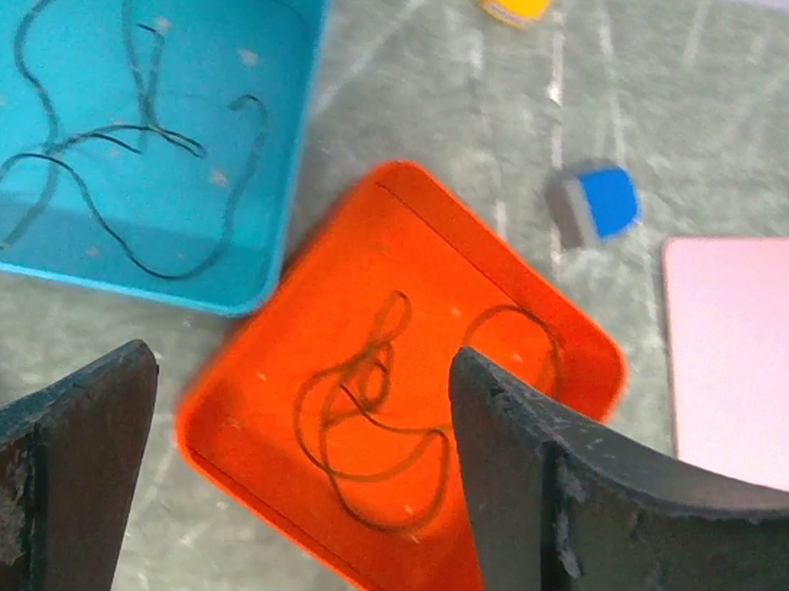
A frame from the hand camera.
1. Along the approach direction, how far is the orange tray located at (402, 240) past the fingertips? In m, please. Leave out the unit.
0.172
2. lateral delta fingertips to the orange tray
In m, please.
right by 0.049
